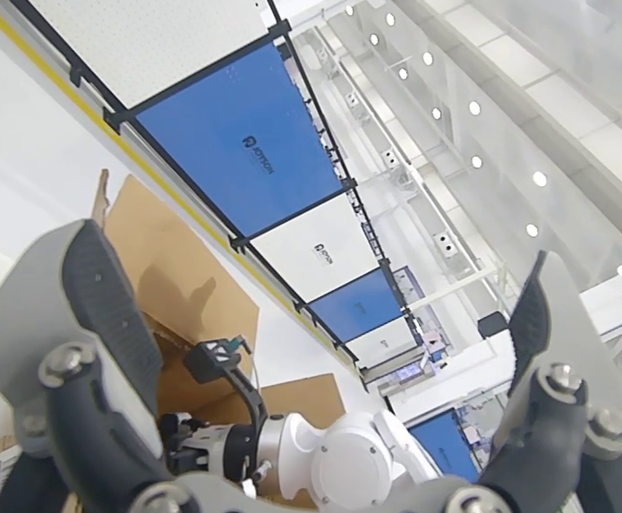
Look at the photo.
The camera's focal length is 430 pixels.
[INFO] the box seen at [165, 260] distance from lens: 0.47 m
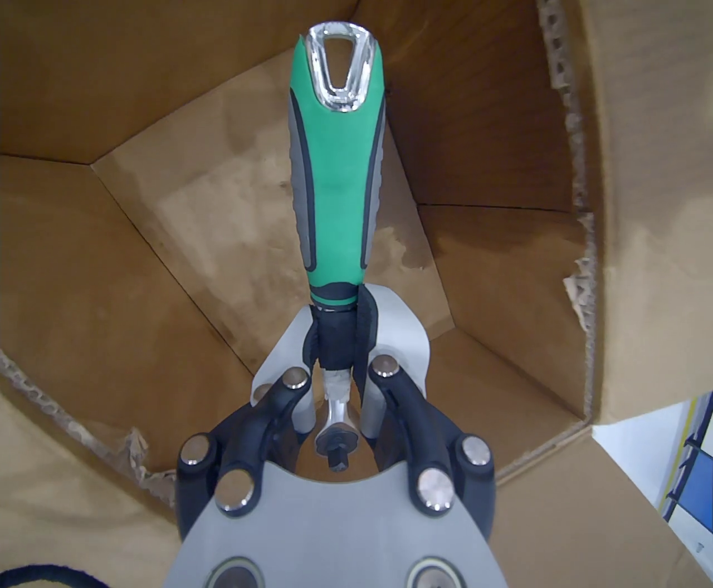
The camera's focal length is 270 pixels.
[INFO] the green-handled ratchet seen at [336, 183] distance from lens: 0.08 m
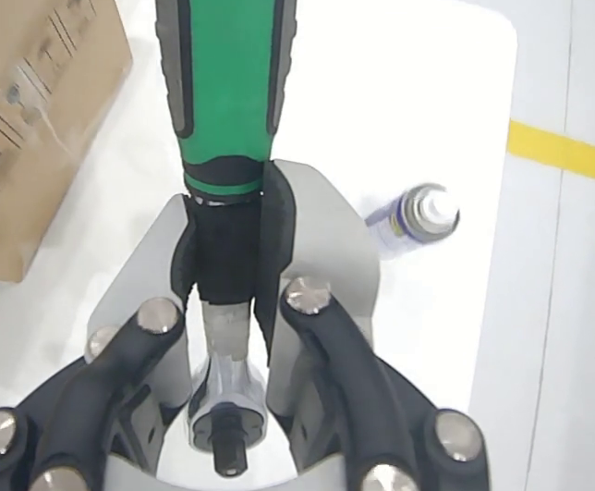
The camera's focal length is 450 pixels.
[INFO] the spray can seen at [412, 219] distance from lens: 0.33 m
